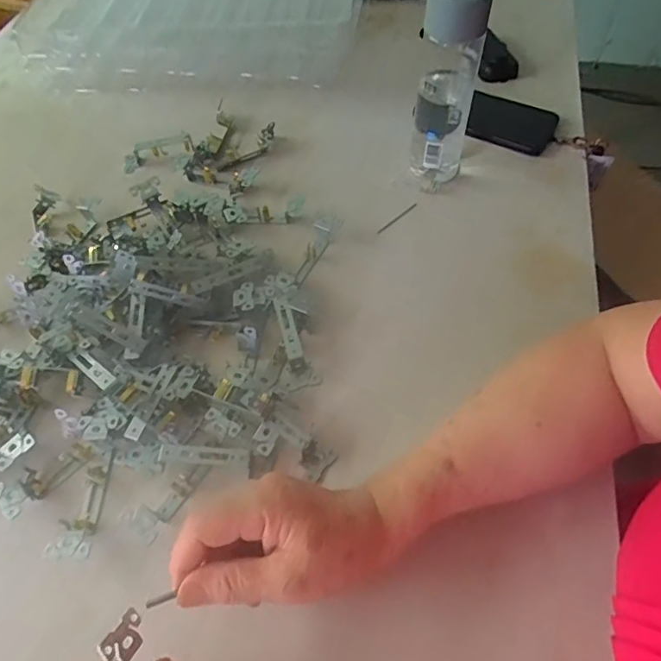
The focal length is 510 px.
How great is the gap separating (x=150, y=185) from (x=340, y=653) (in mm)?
447

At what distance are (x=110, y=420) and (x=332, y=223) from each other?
278mm

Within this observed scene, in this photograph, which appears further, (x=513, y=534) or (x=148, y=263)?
(x=148, y=263)

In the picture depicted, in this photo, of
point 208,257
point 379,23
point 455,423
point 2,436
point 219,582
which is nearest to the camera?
point 219,582

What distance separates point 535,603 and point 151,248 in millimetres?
452

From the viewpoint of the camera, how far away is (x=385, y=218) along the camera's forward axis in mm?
585

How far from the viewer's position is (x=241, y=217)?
52.8cm

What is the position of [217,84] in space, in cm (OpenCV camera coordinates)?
(-15.1, -33.2, 66.2)

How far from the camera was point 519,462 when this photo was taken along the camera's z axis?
358mm

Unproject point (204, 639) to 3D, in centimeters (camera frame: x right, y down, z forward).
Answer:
(-8.1, 19.7, 33.6)

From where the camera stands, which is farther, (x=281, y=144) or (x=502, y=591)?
(x=281, y=144)

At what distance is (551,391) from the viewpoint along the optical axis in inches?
13.89

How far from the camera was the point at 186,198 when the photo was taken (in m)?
0.540

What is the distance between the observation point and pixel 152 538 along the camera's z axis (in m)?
0.374

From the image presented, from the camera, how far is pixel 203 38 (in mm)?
633

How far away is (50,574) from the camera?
0.392m

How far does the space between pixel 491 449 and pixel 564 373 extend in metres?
0.074

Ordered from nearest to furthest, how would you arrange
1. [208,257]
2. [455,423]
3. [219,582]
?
1. [219,582]
2. [455,423]
3. [208,257]

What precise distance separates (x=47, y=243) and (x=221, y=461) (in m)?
0.316

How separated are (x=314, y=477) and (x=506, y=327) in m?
0.233

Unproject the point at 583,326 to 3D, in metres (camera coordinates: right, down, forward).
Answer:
(0.193, -0.004, 0.390)

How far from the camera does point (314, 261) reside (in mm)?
522

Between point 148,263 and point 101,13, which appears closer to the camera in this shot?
point 148,263
